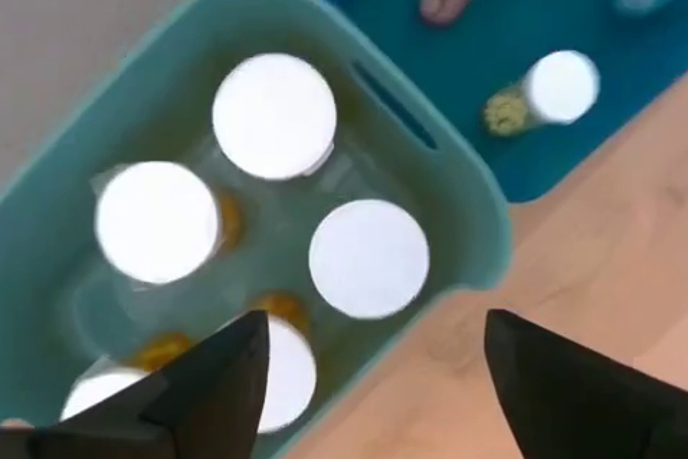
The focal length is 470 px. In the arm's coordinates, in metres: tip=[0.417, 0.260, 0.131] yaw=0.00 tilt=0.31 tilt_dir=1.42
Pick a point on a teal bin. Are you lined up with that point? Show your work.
Teal bin: pixel (449, 233)
Where the gripper would land: (357, 296)
Gap right in the picture ≈ 0.043 m
Gap up in the picture ≈ 0.023 m
Picture right, in the arm's axes = (cos(yaw), sin(yaw)) = (cos(0.00), sin(0.00)) = (1.000, 0.000)
Picture up, in the arm's axes = (-sin(yaw), cos(yaw)) = (0.000, 1.000)
Move = gap right * picture right + gap up * picture up = 0.043 * (1.000, 0.000) + 0.023 * (0.000, 1.000) = (0.043, 0.023) m
Target = tip + move = (0.417, 0.260) + (0.043, 0.023) = (0.460, 0.283) m
Distance to move = sqrt(0.043^2 + 0.023^2) = 0.049 m
Lined up (within 0.02 m)? 0.049 >= 0.02, so no
